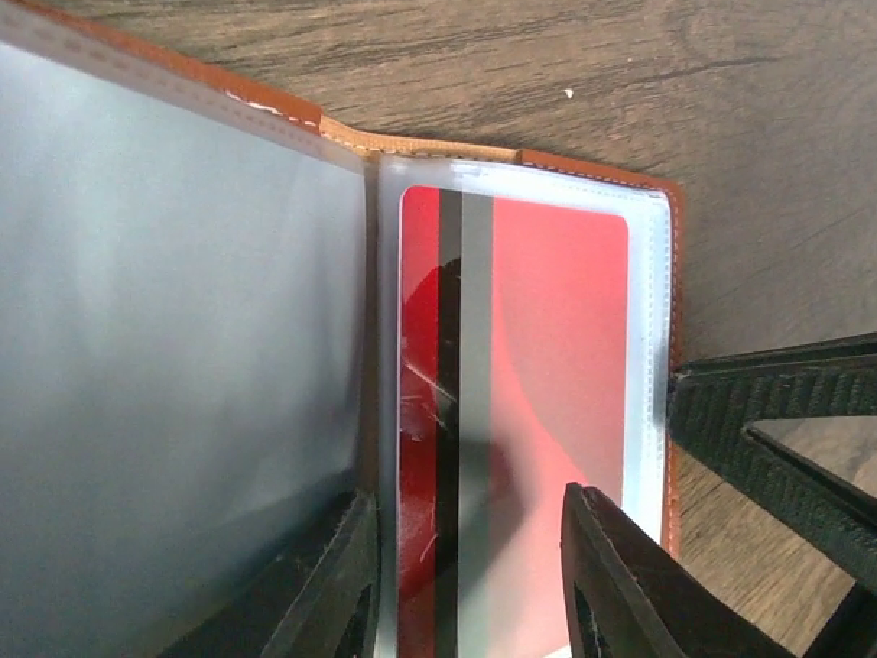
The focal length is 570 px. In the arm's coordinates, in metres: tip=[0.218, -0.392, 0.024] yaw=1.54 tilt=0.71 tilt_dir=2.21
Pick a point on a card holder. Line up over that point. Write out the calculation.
Card holder: at (564, 297)
Where the gripper would land: (466, 519)
Gap right in the picture ≈ 0.022 m
Gap up in the picture ≈ 0.038 m
Picture right, in the arm's axes = (cos(yaw), sin(yaw)) = (cos(1.54), sin(1.54)) = (0.031, 1.000)
Picture up, in the arm's axes = (-sin(yaw), cos(yaw)) = (-1.000, 0.031)
Move = gap right × picture right + gap up × picture up = 0.022 × (0.031, 1.000) + 0.038 × (-1.000, 0.031) = (-0.037, 0.023) m
New position = tip + move = (0.218, -0.392) + (-0.037, 0.023) = (0.181, -0.369) m
Length of the move = √((-0.037)² + 0.023²) = 0.044 m
Lined up before the move (within 0.02 m)? 0.044 ≥ 0.02, so no
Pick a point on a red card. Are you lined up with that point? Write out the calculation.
Red card: at (555, 369)
Where the gripper would land: (466, 519)
Gap right in the picture ≈ 0.020 m
Gap up in the picture ≈ 0.024 m
Picture right, in the arm's axes = (cos(yaw), sin(yaw)) = (cos(1.54), sin(1.54)) = (0.031, 1.000)
Picture up, in the arm's axes = (-sin(yaw), cos(yaw)) = (-1.000, 0.031)
Move = gap right × picture right + gap up × picture up = 0.020 × (0.031, 1.000) + 0.024 × (-1.000, 0.031) = (-0.023, 0.021) m
New position = tip + move = (0.218, -0.392) + (-0.023, 0.021) = (0.195, -0.371) m
Length of the move = √((-0.023)² + 0.021²) = 0.031 m
Lined up (within 0.02 m)? 0.031 ≥ 0.02, so no
